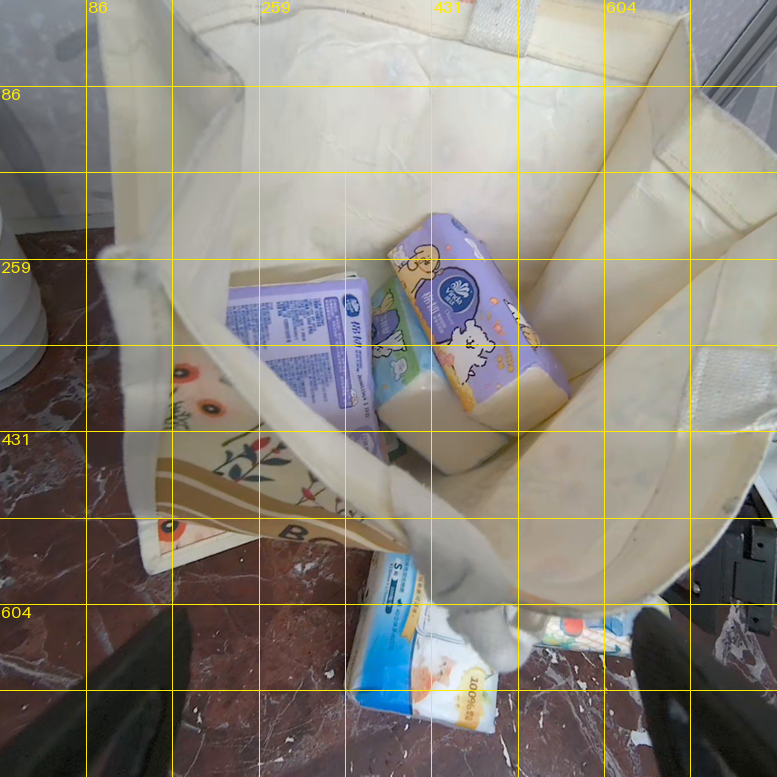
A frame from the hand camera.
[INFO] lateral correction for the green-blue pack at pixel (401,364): Left 9 millimeters
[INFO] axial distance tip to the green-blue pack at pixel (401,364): 205 millimeters
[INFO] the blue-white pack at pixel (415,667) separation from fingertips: 205 millimeters
